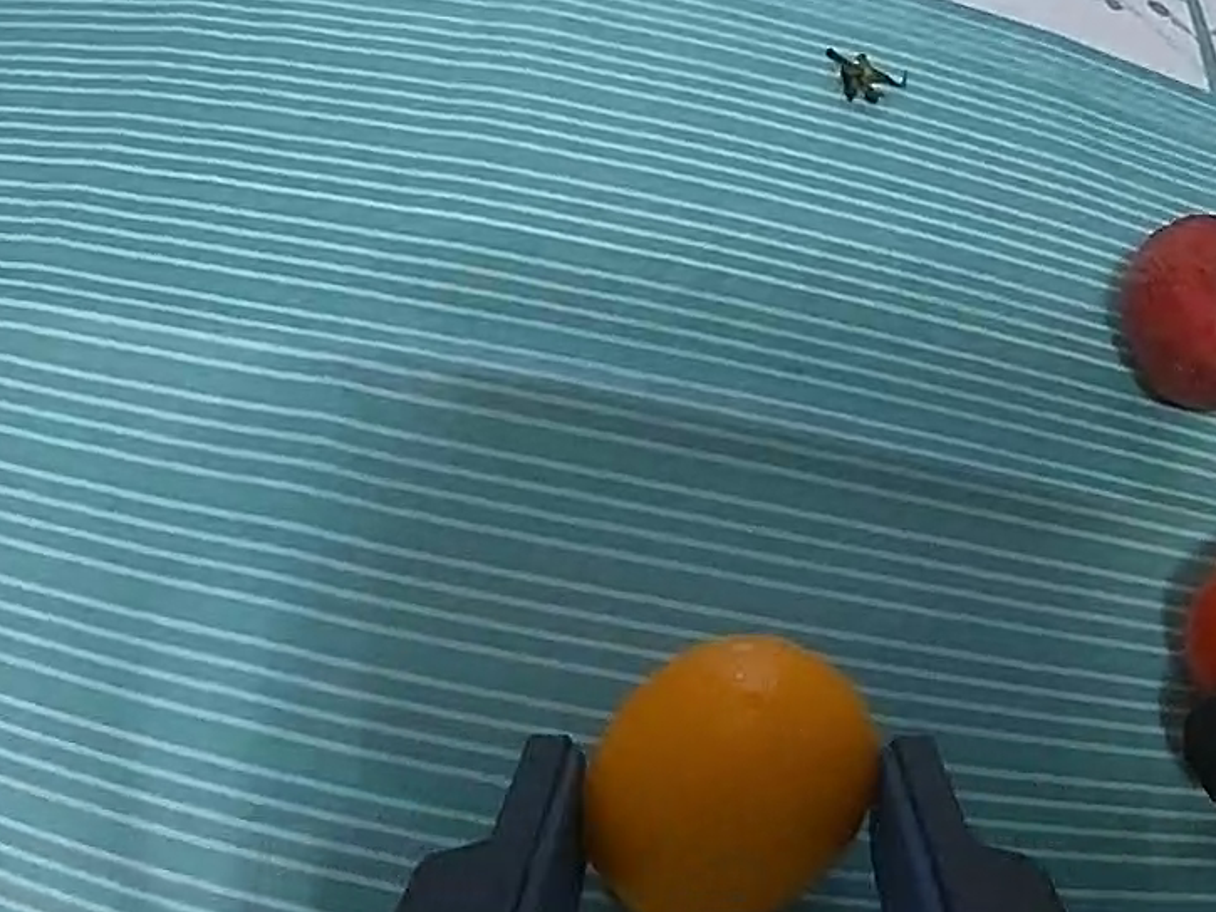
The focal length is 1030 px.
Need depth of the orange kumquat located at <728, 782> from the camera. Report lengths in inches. 4.2 inches.
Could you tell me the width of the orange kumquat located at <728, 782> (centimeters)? 3.7 centimeters.
